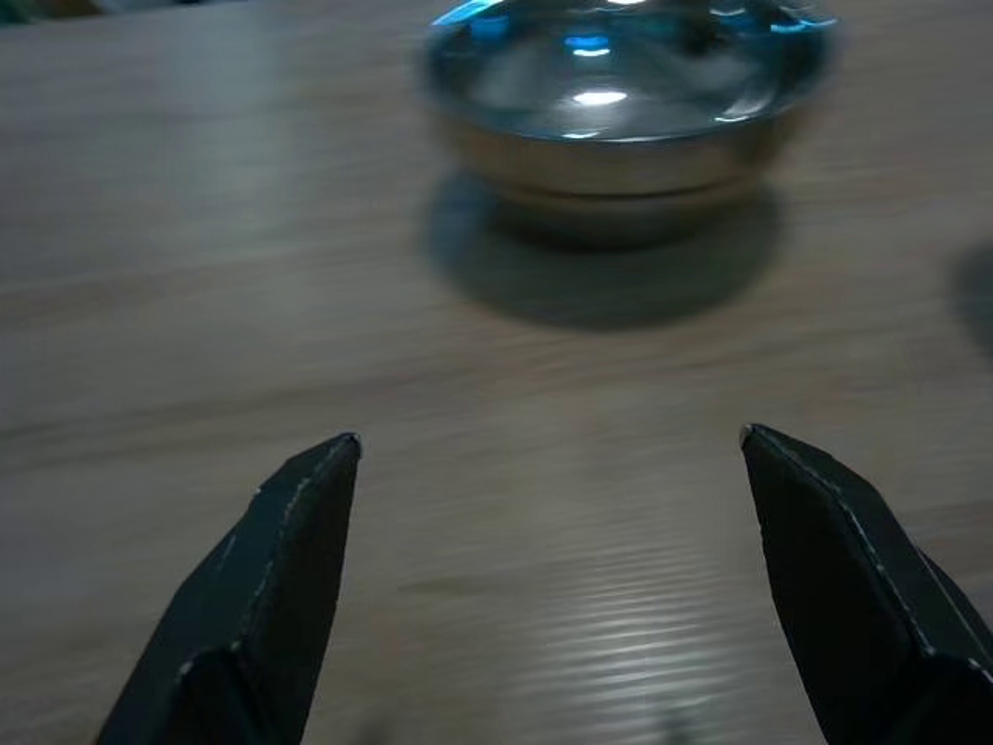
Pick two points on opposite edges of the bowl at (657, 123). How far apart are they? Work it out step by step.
Physical size: about 12.8 cm
Opposite edges: (438, 123), (796, 123)
Size in the image = 796 - 438 = 358 px
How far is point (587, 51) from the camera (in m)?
0.284
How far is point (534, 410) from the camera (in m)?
0.208
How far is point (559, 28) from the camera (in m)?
0.283
